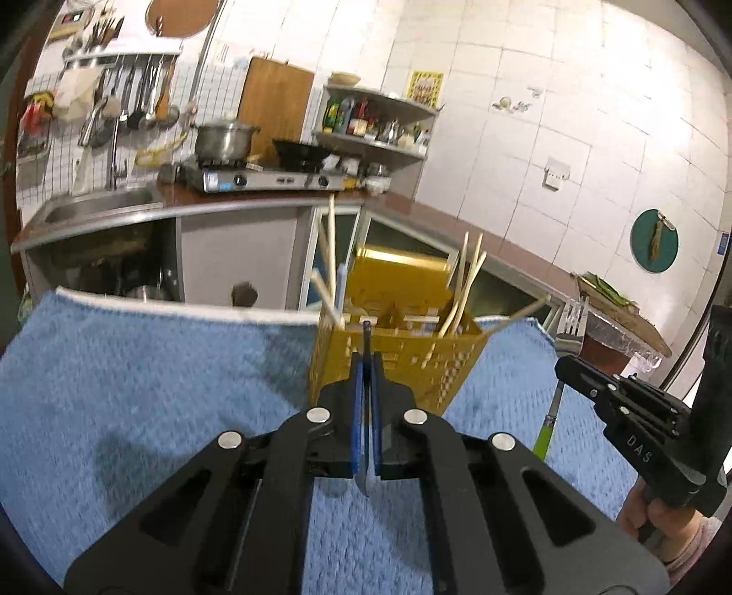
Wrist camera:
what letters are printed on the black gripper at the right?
das
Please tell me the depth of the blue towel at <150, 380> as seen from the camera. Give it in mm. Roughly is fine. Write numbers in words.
Two hundred thirty-two millimetres
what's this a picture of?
a gripper's view of a kitchen, with a yellow utensil holder full of pale sticks on a blue cloth and a fork held up by a hand-held gripper on the right.
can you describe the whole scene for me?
a blue cloth covers a surface in a kitchen, and a yellow holder with pale wooden sticks sits on it. black gripper fingers reach in from the bottom, while a hand on the right works another black gripper near a fork with a green handle. behind that there's a counter with a sink, a stove with pots, hanging utensils and white tiled walls.
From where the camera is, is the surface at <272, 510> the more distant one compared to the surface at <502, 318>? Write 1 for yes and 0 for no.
0
